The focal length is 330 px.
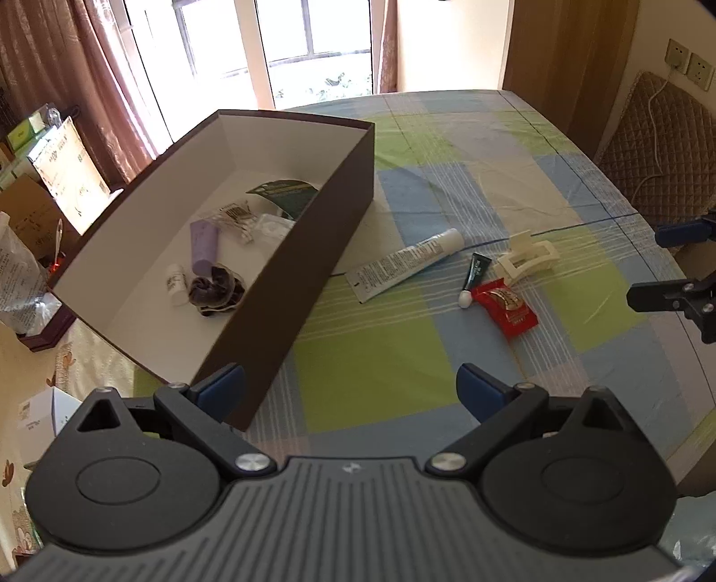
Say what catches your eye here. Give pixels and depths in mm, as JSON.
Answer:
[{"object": "brown box", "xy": [313, 251], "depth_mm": 312}]

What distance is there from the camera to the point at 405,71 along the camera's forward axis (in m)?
1.234

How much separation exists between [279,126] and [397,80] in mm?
1249

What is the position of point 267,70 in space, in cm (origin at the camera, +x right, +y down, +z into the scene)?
(-42.1, -108.3, 139.6)

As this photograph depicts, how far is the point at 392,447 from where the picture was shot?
0.267 metres

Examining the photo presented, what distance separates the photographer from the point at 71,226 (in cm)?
76.8

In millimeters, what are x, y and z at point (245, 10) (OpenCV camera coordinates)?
(-492, -1272, 1094)

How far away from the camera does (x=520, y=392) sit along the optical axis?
0.290 feet

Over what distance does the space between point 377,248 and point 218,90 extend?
6.031 feet

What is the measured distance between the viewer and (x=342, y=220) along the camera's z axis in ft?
1.178

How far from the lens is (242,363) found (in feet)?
0.790

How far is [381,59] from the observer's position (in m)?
1.280

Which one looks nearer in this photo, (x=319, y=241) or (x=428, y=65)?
(x=319, y=241)

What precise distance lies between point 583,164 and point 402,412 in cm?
57.2

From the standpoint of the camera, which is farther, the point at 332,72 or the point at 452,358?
the point at 332,72

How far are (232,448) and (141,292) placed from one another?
400mm

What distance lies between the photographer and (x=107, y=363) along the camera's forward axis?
0.613 metres

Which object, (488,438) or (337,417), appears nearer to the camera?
(488,438)
